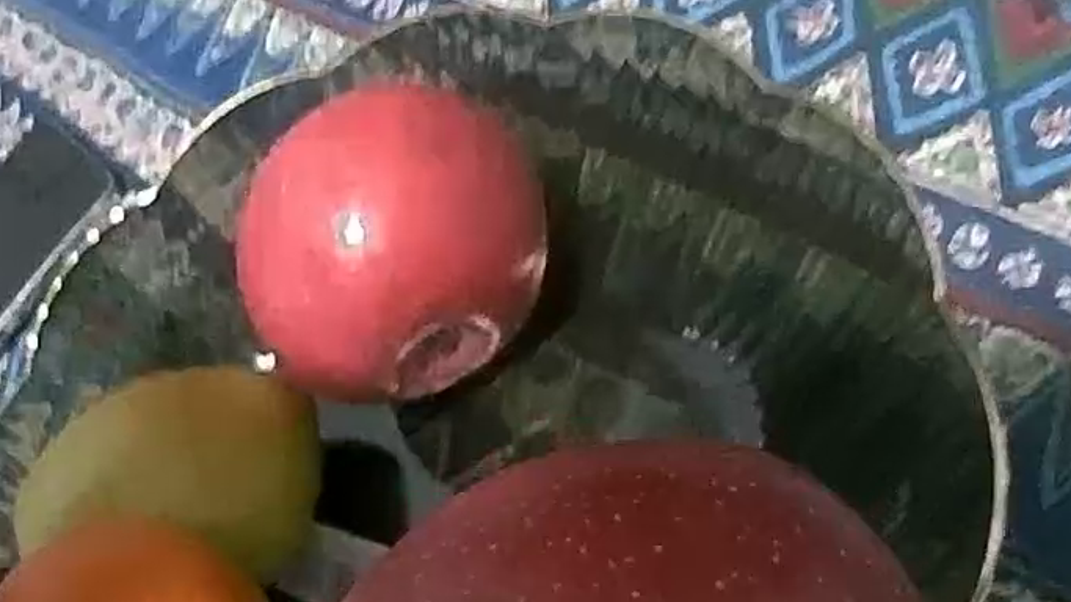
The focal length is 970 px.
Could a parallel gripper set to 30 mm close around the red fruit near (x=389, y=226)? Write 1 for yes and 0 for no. 0
